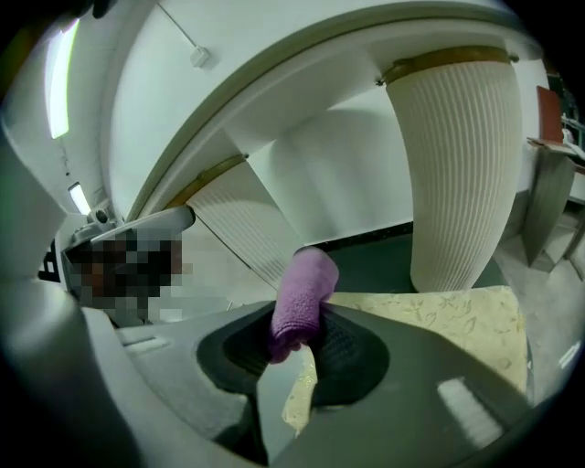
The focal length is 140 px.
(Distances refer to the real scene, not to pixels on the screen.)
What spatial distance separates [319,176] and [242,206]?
1.412 ft

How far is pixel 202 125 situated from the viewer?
10.7 cm

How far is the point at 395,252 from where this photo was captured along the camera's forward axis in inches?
25.65

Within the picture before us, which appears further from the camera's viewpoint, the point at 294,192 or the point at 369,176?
the point at 294,192

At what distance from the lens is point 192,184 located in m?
0.24

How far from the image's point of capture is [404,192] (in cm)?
53.3

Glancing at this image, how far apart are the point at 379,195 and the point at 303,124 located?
0.47m

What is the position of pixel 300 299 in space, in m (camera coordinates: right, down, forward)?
(0.005, 0.043, 0.084)

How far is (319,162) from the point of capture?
1.854 feet

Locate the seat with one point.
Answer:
[438,315]

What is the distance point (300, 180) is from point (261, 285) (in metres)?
0.51

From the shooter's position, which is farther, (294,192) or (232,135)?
(294,192)

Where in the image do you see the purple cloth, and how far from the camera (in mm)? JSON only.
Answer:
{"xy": [302, 302], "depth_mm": 82}

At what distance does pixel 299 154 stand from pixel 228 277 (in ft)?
1.83

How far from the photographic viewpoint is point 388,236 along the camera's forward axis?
2.334 feet

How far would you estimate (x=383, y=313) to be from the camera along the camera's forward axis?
166 millimetres

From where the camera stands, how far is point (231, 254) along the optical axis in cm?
31.5

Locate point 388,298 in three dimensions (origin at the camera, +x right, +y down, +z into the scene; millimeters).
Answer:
(155, 104, 181)
